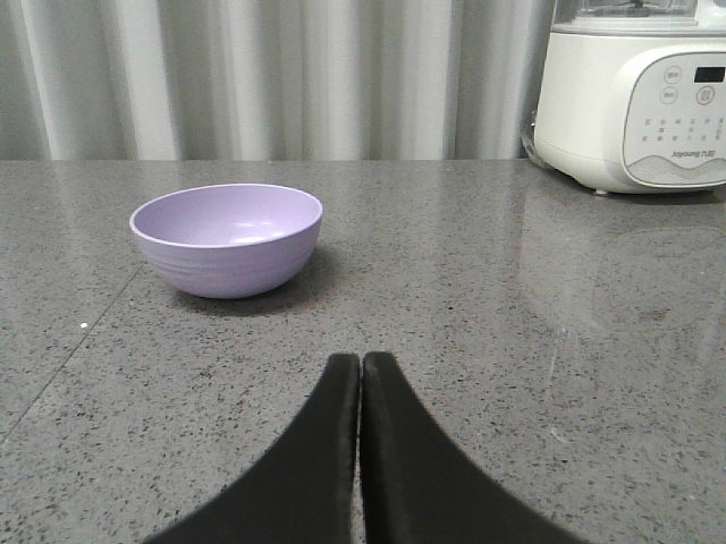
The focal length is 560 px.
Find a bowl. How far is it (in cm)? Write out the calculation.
Location: (243, 254)
Opposite edges: (136, 240), (315, 240)
Size in pixels = 315 - 136 = 179 px
Actual size ≈ 11.5 cm
Depth = focal length · actual size / size in pixels = 560 · 11.5 / 179 = 36.0 cm
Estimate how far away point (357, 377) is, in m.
0.103
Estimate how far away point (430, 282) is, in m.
0.429
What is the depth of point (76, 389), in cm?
31.0
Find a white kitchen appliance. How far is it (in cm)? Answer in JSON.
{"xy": [631, 119], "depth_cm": 55.1}
